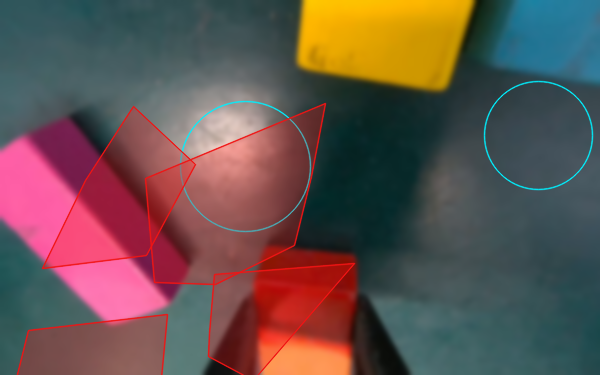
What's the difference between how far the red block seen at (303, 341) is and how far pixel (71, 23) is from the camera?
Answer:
2.5 centimeters
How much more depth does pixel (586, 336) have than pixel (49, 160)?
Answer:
2.7 centimeters
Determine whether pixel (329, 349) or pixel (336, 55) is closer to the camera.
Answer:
pixel (336, 55)
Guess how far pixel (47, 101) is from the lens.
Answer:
8.4 centimeters
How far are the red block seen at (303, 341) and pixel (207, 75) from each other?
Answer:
7.9 centimeters
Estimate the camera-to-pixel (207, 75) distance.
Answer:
7.6 centimeters
